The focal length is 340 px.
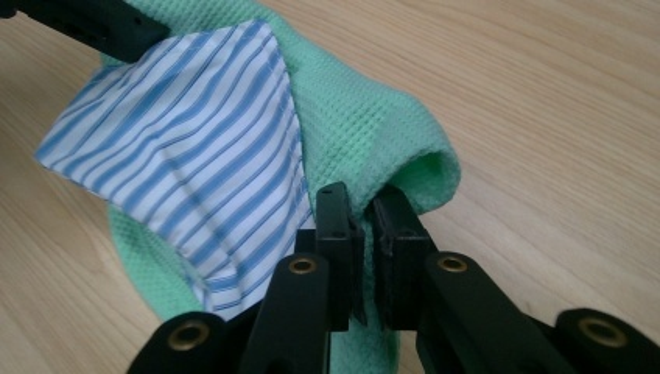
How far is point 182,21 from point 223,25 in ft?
0.05

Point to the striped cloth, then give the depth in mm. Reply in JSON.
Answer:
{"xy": [179, 147], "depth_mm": 130}

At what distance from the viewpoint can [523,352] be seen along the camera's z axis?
0.05 metres

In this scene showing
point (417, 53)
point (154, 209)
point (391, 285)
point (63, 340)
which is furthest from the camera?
point (417, 53)

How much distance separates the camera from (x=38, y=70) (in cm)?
20.3

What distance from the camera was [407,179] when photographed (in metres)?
0.10

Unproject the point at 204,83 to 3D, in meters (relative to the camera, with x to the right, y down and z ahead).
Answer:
(-0.048, -0.039, 0.129)

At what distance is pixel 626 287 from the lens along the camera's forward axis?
13.5 cm

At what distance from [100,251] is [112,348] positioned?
4.4 centimetres

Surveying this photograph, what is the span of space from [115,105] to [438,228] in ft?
0.45

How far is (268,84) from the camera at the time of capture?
129 millimetres

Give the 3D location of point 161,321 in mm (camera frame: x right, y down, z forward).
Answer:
(-69, 55, 138)

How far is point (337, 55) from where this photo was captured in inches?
7.43

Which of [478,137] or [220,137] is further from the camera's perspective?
[478,137]

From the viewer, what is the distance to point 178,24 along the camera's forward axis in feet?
0.41

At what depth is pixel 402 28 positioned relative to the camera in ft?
0.63

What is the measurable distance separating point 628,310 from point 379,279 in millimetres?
119
